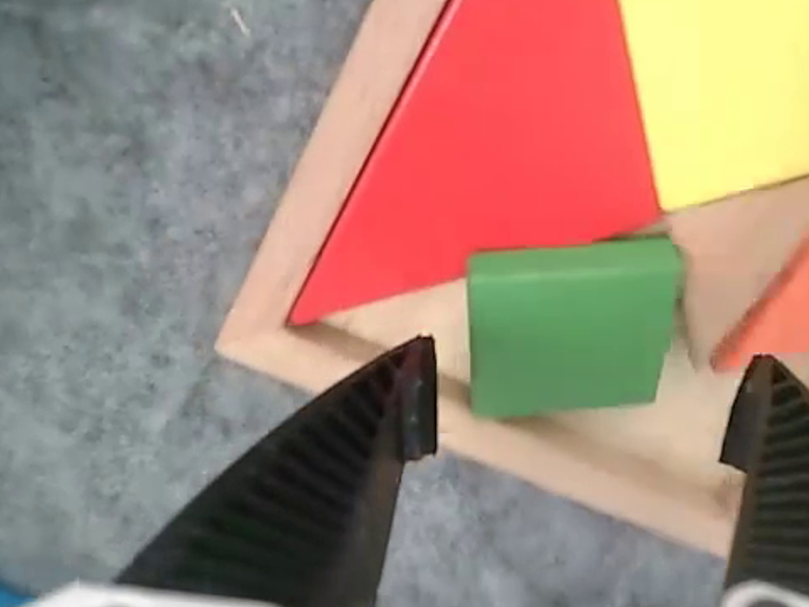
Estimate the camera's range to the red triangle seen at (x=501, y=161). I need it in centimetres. 12.8 centimetres
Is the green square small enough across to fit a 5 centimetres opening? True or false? true
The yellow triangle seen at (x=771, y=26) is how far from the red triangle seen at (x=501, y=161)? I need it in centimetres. 4.8 centimetres
